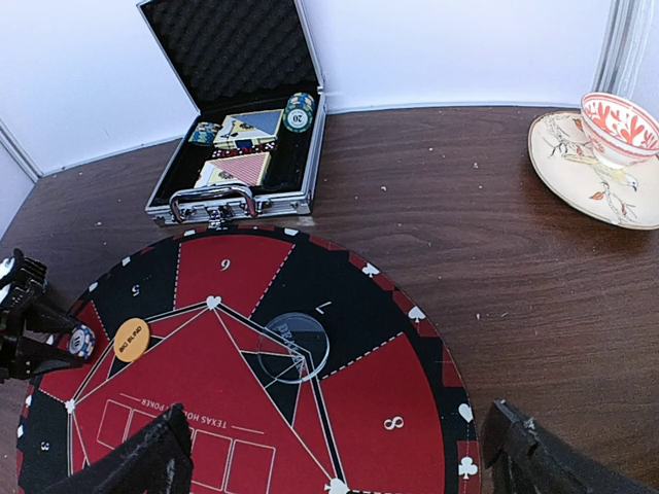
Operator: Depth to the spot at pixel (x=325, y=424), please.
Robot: 9.4 inches
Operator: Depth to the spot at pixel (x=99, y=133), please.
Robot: 21.8 inches
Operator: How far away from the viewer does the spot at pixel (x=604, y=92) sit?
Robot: 15.6 inches
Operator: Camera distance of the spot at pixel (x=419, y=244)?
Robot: 12.7 inches
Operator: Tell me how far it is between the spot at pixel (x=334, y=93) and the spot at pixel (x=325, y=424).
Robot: 16.8 inches
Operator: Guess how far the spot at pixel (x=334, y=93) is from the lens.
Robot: 18.8 inches
